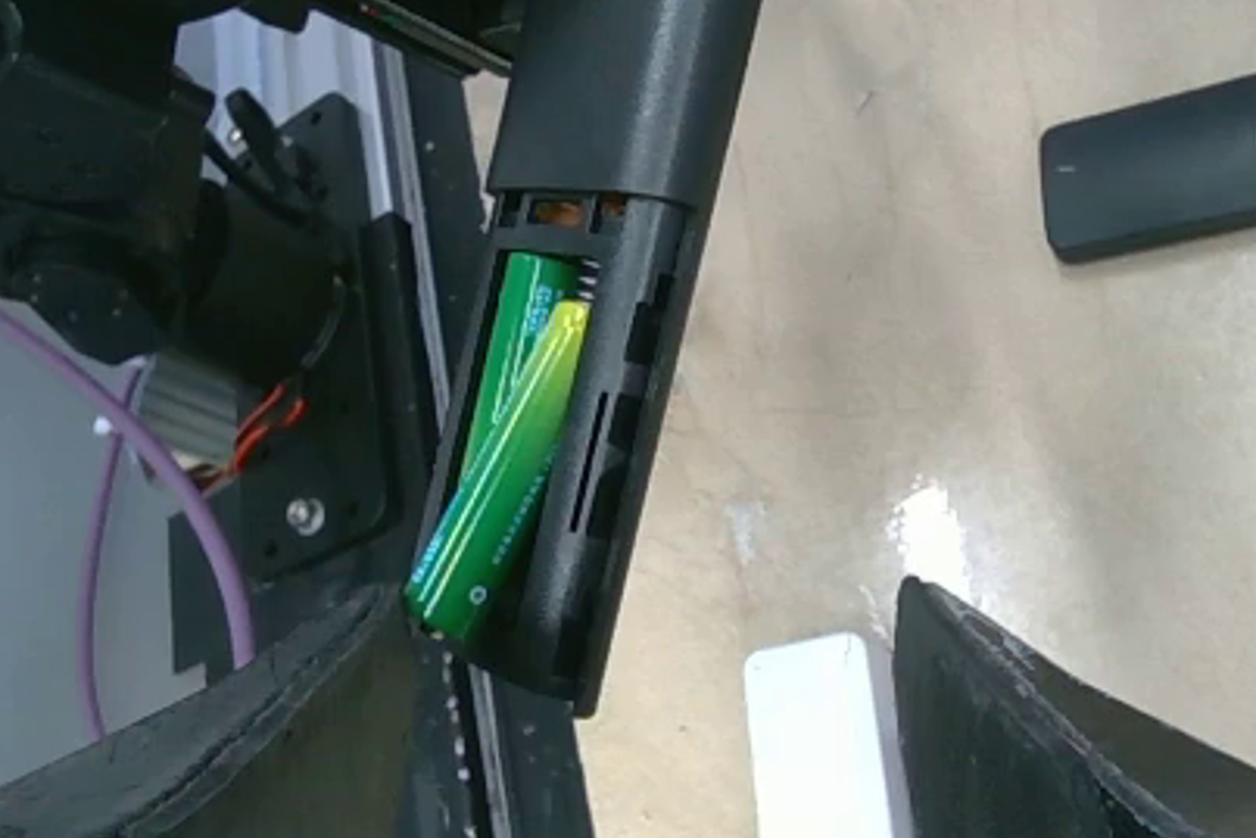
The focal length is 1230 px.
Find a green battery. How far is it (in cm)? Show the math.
Location: (465, 562)
Edge pixels: (431, 630), (585, 335)
Apparent size = √((585 - 431)² + (630 - 335)²) = 333 px
True size ≈ 4.1 cm
Depth = focal length · true size / apparent size = 1230 · 4.1 / 333 = 15.1 cm
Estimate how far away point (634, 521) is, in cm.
14.5
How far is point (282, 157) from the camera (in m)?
0.49
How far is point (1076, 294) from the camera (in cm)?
32.2
